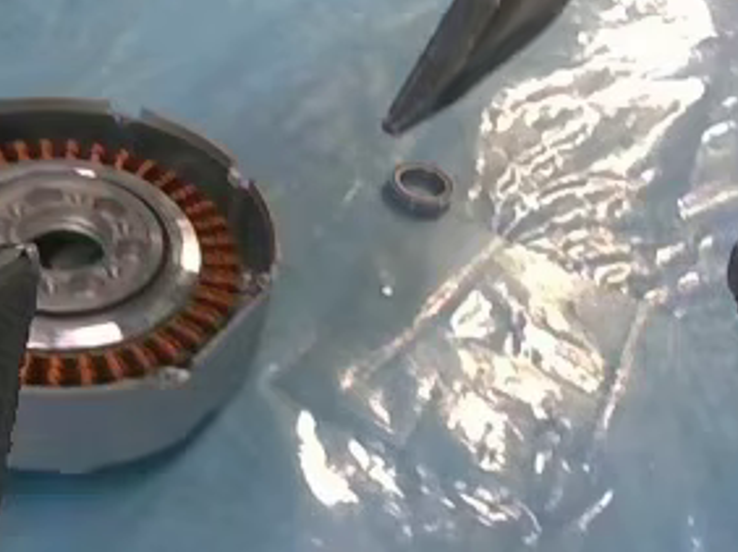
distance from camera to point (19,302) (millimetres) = 95
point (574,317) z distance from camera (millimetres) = 281
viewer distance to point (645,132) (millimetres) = 364
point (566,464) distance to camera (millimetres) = 243
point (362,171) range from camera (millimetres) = 308
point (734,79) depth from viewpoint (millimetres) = 411
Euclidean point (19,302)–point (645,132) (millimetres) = 303
